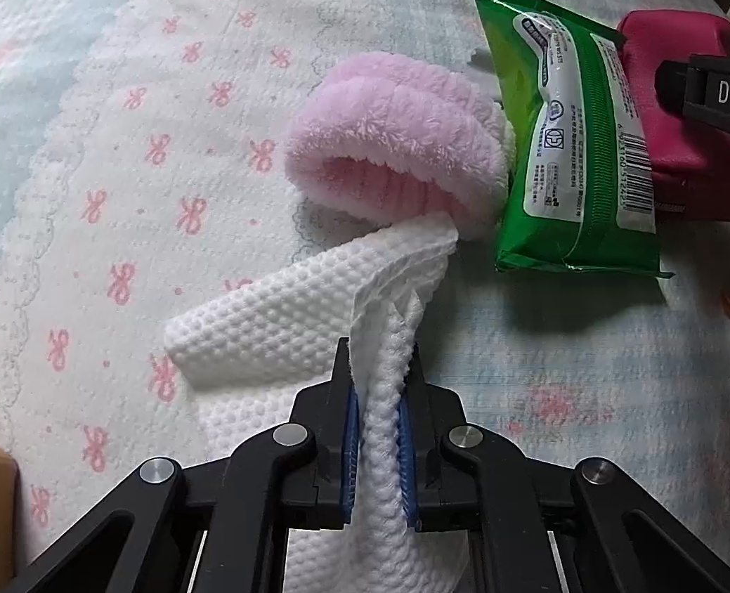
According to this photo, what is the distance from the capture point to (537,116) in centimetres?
12.4

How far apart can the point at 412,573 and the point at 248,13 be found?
255mm

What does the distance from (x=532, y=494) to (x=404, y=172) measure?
3.64 inches

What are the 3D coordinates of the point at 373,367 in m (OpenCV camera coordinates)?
(0.002, 0.017, 0.105)

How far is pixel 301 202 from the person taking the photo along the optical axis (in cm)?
15.2

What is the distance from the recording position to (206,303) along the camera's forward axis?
12.6cm

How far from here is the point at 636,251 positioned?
12.6 centimetres

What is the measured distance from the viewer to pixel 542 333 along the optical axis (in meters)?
0.135

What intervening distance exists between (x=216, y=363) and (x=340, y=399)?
0.047m

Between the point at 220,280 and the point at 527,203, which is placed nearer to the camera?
the point at 527,203

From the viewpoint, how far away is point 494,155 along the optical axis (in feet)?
0.402

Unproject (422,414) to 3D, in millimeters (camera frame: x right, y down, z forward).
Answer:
(12, 26, 90)

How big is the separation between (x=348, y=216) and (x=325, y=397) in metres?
0.074

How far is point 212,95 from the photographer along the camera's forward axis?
170 millimetres

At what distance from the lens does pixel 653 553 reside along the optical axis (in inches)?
2.05

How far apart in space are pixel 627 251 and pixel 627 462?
72 millimetres

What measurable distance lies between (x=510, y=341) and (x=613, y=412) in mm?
45

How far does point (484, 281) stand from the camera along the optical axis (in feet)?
0.464

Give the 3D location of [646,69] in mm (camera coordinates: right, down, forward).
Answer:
(116, -90, 132)

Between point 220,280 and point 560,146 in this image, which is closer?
point 560,146
